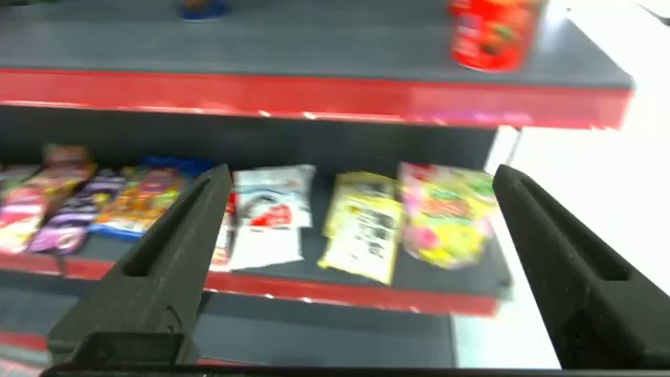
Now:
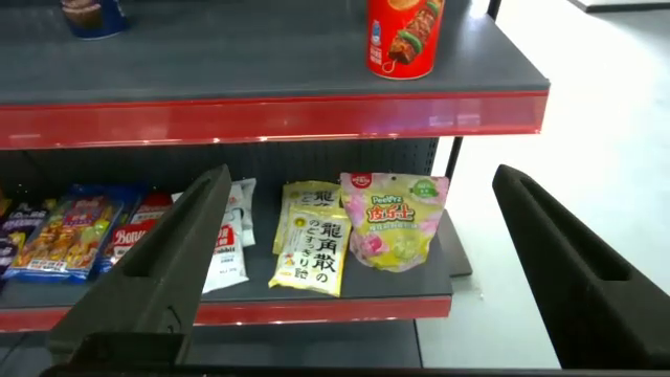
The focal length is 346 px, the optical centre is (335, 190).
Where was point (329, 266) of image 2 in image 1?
[380, 254]
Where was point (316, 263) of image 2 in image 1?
[368, 250]
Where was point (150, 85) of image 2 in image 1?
[254, 63]
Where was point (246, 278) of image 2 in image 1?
[301, 257]
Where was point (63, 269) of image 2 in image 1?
[136, 229]
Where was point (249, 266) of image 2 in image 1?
[305, 246]
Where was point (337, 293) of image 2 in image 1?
[387, 281]
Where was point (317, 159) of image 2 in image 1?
[374, 151]
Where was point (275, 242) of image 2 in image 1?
[328, 226]
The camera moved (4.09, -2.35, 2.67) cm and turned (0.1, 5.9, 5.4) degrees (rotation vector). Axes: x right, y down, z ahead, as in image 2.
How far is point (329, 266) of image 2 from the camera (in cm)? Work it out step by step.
Match in image 1: (380, 254)
Lens distortion: small
With the camera's turn undone = (380, 254) rotated by (-0.1, -5.9, -5.4) degrees = (350, 251)
Shift in x = 350 - 329 = 21 px
Pixels from centre = 350 - 335 = 15 px
Depth = (focal length * move right - pixels from centre * move ahead) / shift = (346 * 4.09 - 15 * 2.67) / 21 = (1415.14 - 40.05) / 21 = 1375.09 / 21 = 65.5 cm
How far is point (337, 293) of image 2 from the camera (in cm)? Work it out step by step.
Match in image 1: (387, 281)
Lens distortion: small
With the camera's turn undone = (387, 281) rotated by (-0.1, -5.9, -5.4) degrees = (359, 277)
Shift in x = 359 - 337 = 22 px
Pixels from centre = 359 - 335 = 24 px
Depth = (focal length * move right - pixels from centre * move ahead) / shift = (346 * 4.09 - 24 * 2.67) / 22 = (1415.14 - 64.08) / 22 = 1351.06 / 22 = 61.4 cm
